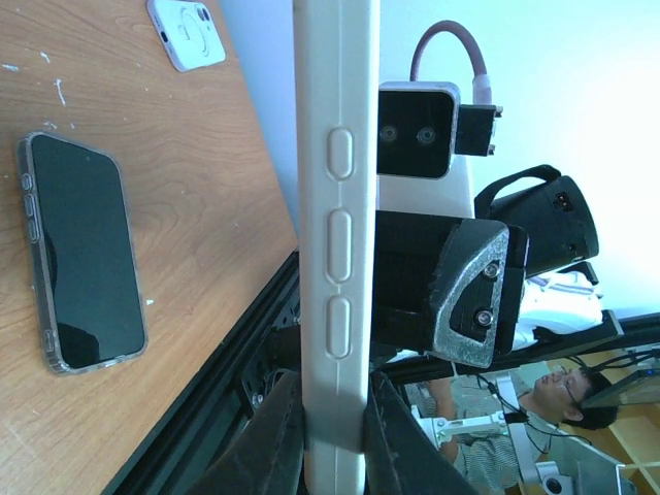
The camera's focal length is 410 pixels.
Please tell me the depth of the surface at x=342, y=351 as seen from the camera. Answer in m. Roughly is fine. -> 0.07 metres
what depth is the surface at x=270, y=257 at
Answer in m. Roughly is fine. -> 0.60 metres
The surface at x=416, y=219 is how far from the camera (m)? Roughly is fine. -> 0.20 metres
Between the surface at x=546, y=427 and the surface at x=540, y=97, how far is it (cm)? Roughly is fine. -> 63 centimetres
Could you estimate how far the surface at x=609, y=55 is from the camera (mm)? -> 611 millimetres
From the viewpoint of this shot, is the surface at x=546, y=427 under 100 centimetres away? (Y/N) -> Y
